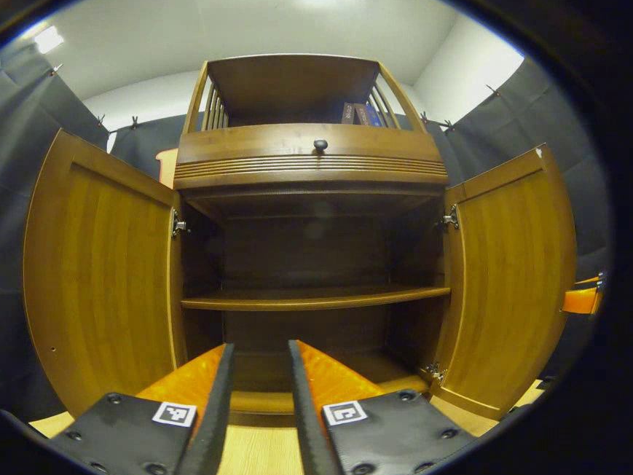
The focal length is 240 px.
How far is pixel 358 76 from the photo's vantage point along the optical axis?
66.4 cm

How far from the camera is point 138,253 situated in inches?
10.43

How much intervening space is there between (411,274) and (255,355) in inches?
23.93

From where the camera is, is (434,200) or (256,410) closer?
(256,410)

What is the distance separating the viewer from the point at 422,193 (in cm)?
46.1

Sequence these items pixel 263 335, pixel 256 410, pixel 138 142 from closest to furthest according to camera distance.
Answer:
pixel 256 410, pixel 263 335, pixel 138 142

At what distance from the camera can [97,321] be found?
0.544 ft

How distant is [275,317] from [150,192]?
609mm

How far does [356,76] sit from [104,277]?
0.97 meters

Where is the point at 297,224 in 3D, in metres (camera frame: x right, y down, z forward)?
(-0.062, -0.051, 0.775)

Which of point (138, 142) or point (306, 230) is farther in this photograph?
point (138, 142)

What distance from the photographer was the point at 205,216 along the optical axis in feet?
1.80

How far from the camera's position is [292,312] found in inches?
29.49

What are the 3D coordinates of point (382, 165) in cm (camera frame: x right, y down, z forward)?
(14.1, -16.4, 44.6)

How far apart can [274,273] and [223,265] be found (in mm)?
178

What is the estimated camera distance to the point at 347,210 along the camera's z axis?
0.68m

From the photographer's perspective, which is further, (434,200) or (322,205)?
(322,205)

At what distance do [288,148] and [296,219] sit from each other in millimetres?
369

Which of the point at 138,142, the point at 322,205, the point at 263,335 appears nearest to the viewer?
the point at 322,205

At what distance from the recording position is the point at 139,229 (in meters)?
0.27

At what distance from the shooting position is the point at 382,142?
459 millimetres

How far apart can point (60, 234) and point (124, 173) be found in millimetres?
141

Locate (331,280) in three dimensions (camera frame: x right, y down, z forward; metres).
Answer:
(0.056, 0.163, 0.784)
